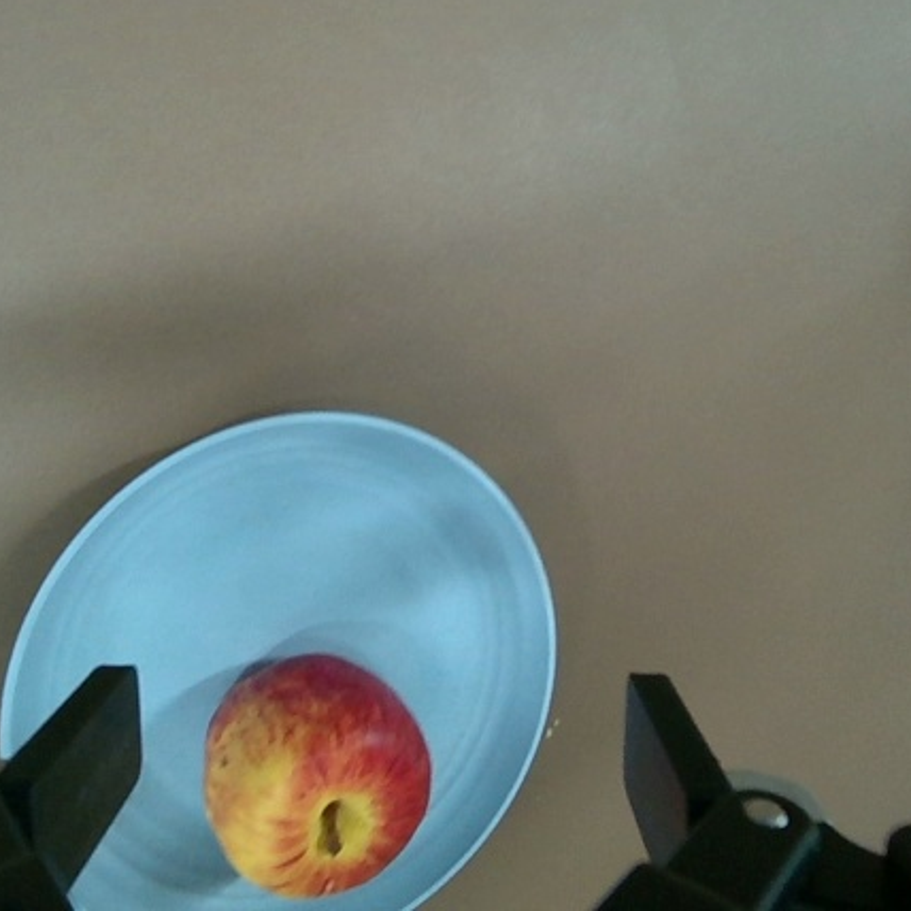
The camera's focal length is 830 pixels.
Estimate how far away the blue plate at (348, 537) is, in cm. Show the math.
Actual size ≈ 19.5 cm
Opposite edges: (11, 661), (554, 661)
Apparent size = 554 − 11 = 543 px
Distance = focal length × actual size / apparent size = 830 × 19.5 / 543 = 29.8 cm
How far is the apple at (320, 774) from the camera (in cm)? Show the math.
Actual size ≈ 7.2 cm
Opposite edges: (205, 774), (428, 774)
Apparent size = 428 − 205 = 223 px
Distance = focal length × actual size / apparent size = 830 × 7.2 / 223 = 26.8 cm
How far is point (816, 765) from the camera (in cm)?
43.8
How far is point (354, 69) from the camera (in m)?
0.31
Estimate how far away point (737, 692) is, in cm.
41.0
